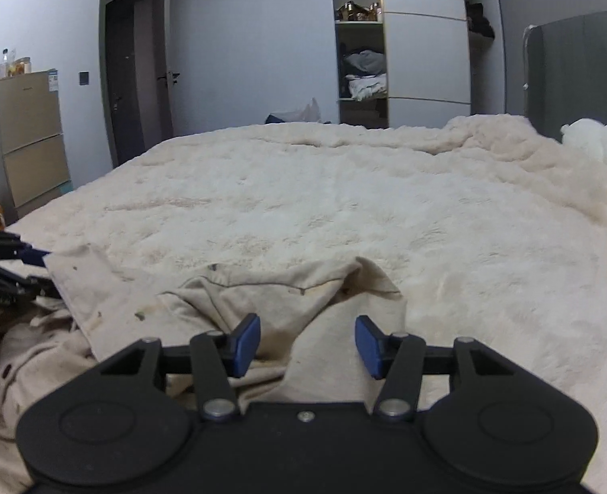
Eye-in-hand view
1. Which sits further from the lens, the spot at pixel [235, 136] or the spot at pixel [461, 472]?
spot at pixel [235, 136]
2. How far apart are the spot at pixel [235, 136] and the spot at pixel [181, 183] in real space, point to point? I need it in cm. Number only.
60.3
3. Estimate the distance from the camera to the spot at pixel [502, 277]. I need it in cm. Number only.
28.2
